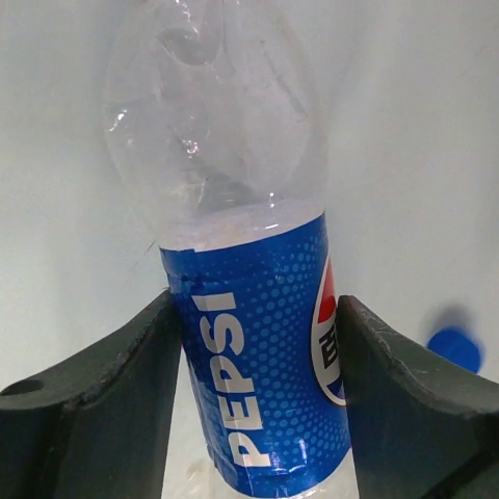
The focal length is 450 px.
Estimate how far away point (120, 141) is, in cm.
16.8
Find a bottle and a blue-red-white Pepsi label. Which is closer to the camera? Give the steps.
Bottle: pixel (215, 122), depth ~ 16.7 cm
Blue-red-white Pepsi label: pixel (252, 290), depth ~ 11.5 cm
Comparison: 11.5 < 16.7
Closer: blue-red-white Pepsi label
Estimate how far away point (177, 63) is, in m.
0.161
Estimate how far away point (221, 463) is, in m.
0.133
